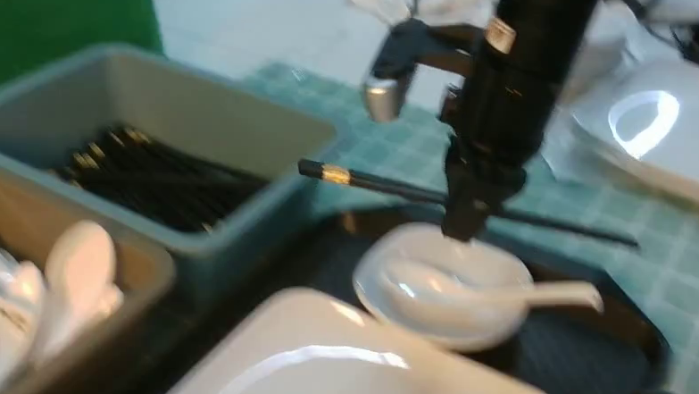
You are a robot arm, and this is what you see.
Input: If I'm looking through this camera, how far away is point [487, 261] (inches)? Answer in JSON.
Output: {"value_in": 26.2}
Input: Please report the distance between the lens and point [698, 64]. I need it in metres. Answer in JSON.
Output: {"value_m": 1.044}
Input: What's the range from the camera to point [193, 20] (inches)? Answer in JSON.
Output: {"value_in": 45.3}
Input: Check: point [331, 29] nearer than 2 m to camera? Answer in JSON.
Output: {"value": true}
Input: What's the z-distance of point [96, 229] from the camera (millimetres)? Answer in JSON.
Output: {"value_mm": 557}
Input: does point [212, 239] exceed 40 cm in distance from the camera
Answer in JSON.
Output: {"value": true}
